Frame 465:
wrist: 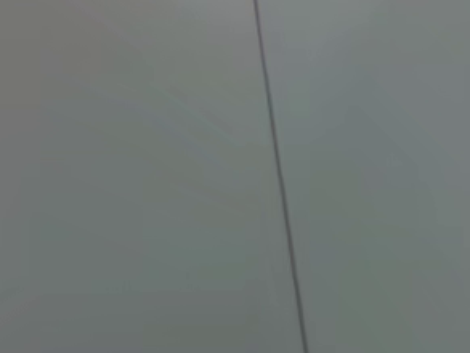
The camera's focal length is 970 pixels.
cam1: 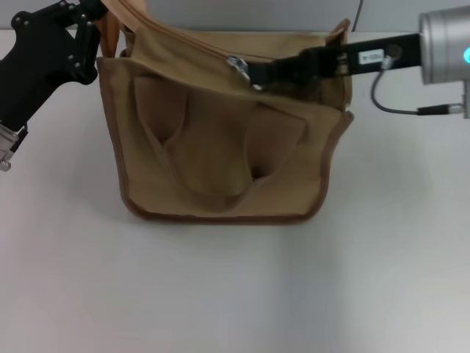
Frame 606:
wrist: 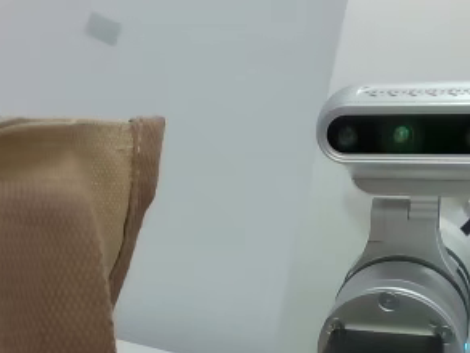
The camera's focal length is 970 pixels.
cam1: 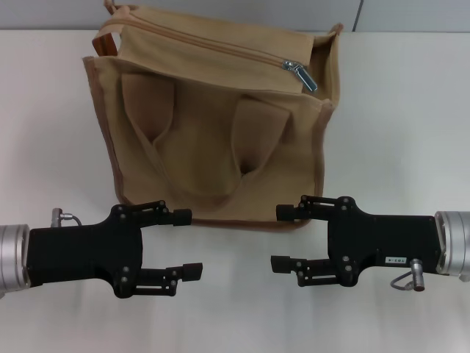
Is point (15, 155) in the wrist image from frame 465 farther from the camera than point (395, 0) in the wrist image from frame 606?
No
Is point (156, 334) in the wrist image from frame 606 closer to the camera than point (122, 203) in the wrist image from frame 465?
No
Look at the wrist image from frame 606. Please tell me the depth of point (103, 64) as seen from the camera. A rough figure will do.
34 in
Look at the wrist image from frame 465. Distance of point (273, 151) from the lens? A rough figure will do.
25 in
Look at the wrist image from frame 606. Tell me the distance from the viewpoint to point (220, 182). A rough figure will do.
35 in
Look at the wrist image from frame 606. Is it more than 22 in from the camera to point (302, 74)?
Yes
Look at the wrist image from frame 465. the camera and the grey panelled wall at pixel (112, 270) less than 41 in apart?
Yes
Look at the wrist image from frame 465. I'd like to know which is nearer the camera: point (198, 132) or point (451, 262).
Point (198, 132)
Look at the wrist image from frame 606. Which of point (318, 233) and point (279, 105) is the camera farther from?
Point (318, 233)
